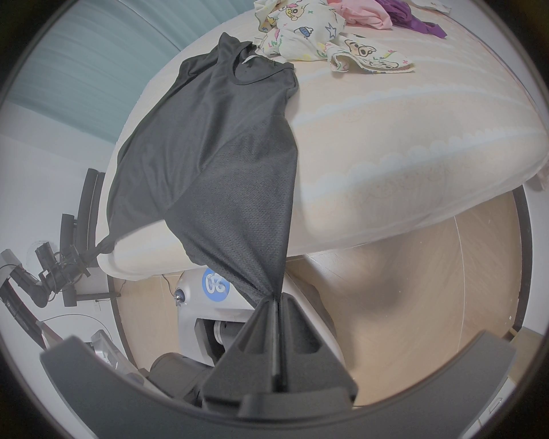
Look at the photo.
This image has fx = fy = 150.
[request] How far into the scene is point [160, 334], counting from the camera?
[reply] Approx. 804mm
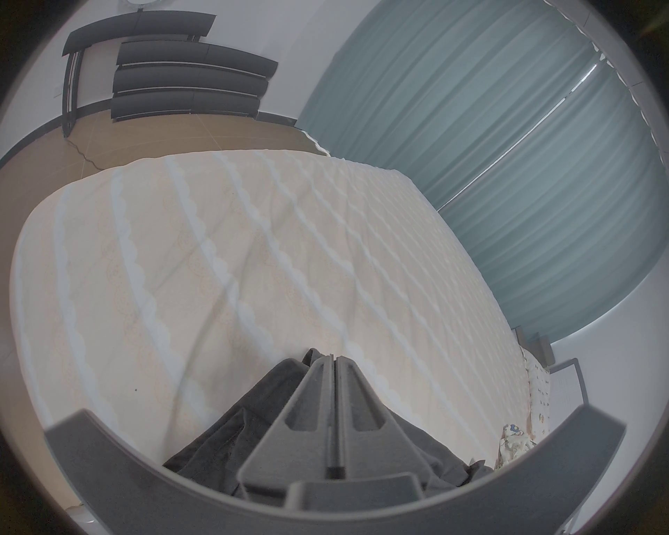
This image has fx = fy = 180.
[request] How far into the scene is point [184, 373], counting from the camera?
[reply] Approx. 103mm
